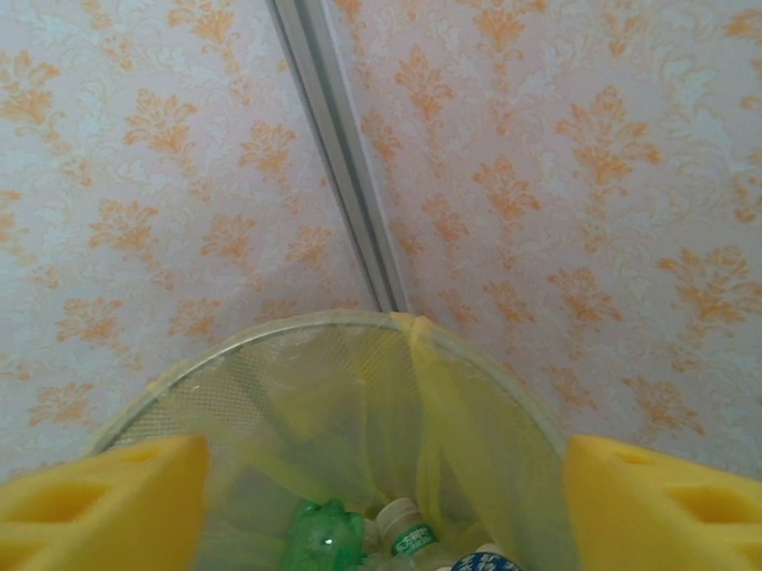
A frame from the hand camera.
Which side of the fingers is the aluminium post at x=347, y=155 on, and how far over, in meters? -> 0.038 meters to the left
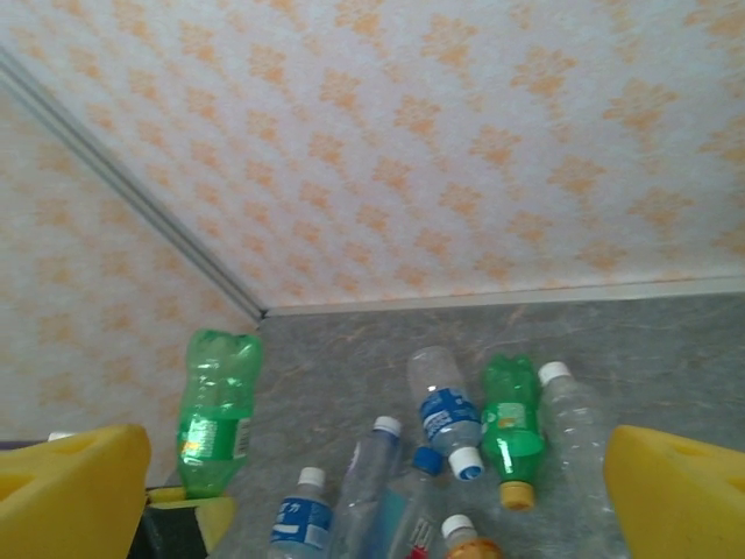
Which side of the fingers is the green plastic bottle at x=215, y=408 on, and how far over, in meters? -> 0.128 meters to the left
